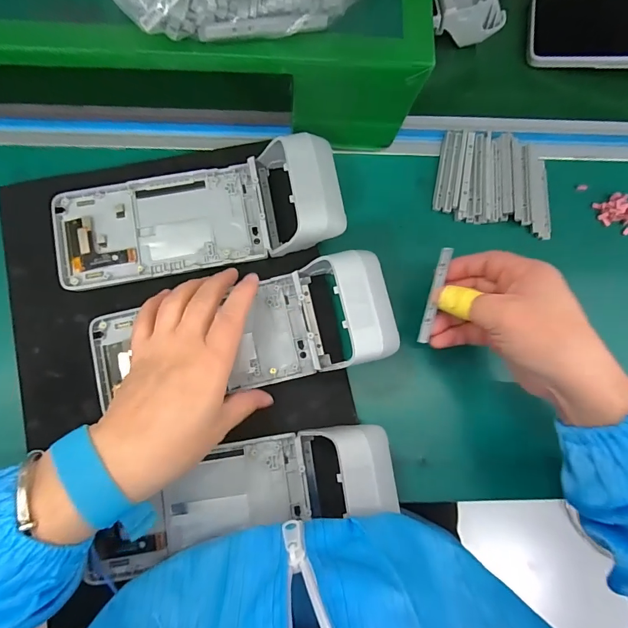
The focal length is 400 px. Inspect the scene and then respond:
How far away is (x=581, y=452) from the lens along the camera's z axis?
9.51 inches

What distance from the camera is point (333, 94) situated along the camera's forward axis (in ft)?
0.96

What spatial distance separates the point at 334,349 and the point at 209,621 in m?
0.19

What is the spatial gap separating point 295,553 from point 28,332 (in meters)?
0.26

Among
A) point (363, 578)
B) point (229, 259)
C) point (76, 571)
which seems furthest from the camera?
point (229, 259)

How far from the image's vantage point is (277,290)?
31.6 cm

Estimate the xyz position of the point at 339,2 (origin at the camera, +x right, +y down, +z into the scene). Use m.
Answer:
(0.015, -0.190, 0.243)

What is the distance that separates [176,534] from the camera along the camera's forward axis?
11.29 inches

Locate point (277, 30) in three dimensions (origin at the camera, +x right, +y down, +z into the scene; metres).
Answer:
(-0.023, -0.174, 0.244)

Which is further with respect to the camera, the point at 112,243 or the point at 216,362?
the point at 112,243

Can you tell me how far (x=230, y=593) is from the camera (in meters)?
0.21

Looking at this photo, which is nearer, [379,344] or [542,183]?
[379,344]

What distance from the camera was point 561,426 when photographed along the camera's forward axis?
0.853 ft

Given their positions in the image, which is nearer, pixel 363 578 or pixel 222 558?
pixel 363 578

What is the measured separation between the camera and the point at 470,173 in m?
0.35

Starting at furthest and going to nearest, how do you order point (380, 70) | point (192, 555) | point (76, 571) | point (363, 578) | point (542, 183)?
point (542, 183) → point (380, 70) → point (192, 555) → point (76, 571) → point (363, 578)

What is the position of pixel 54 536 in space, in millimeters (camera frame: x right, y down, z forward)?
(-130, 111, 199)

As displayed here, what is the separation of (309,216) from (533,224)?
20.9cm

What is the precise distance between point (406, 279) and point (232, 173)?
0.576 ft

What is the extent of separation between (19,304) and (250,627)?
28.4 centimetres

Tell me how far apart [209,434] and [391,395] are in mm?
163

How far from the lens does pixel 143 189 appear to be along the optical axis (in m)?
0.33

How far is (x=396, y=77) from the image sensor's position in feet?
0.89
